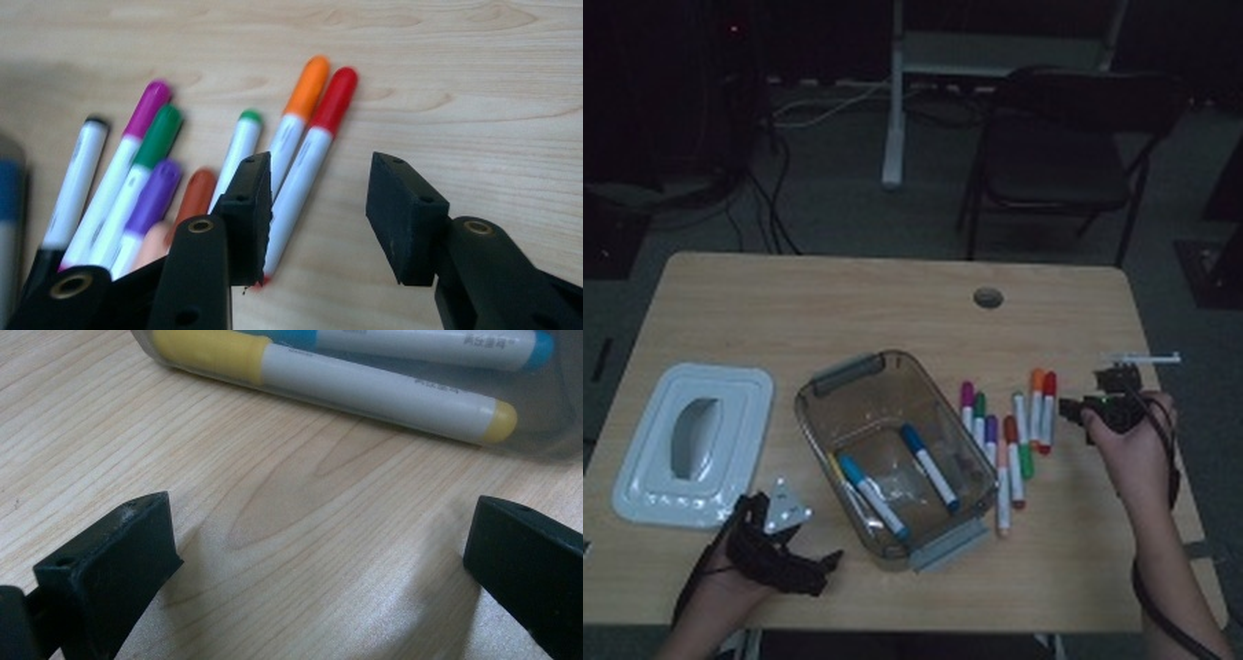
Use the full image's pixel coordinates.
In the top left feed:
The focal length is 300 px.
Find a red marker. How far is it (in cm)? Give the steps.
Location: (312, 158)
Endpoints: (292, 168), (314, 178)
Size in the image = √((314 - 292)² + (178 - 168)²) = 24 px
True size ≈ 1.4 cm
Depth = focal length · true size / size in the image = 300 · 1.4 / 24 = 17.5 cm
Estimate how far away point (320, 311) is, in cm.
14.9
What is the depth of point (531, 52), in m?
0.177
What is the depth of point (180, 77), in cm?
22.1
